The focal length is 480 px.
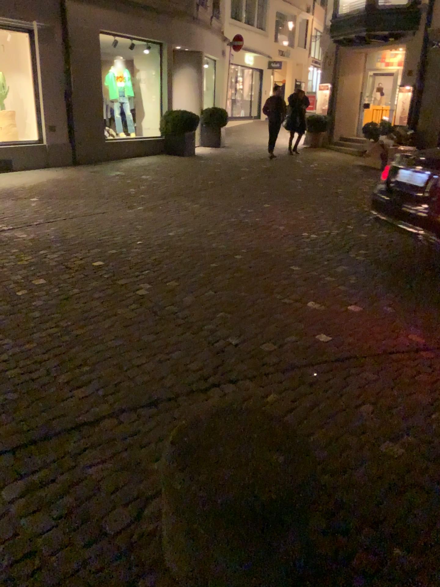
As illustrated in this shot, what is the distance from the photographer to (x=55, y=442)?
7.07 ft

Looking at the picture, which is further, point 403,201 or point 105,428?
point 403,201

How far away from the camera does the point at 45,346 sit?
298cm

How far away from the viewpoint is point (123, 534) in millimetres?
1700

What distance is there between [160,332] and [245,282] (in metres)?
1.16

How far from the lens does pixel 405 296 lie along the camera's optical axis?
3973mm

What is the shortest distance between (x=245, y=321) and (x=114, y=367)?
1041 millimetres

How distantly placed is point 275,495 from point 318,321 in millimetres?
2193

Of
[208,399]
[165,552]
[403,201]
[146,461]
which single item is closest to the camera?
[165,552]

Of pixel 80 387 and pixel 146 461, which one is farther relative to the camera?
pixel 80 387

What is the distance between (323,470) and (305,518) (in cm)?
50

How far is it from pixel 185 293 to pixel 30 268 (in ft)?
4.80

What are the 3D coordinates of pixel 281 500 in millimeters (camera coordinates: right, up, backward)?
(182, -617, -1402)

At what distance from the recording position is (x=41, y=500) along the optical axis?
1835 mm

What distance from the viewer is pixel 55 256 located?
453 centimetres

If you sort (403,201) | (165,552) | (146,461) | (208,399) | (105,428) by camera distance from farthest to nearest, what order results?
(403,201) > (208,399) > (105,428) > (146,461) > (165,552)

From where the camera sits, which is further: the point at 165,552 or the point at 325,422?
the point at 325,422

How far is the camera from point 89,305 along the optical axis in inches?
140

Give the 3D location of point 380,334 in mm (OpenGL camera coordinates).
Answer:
(1103, -326, -3305)

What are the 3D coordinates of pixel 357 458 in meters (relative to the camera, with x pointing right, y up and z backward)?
(0.60, -0.74, -2.09)

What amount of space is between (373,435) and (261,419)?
32.8 inches

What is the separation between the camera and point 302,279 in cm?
424

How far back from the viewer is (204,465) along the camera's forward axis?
57.3 inches
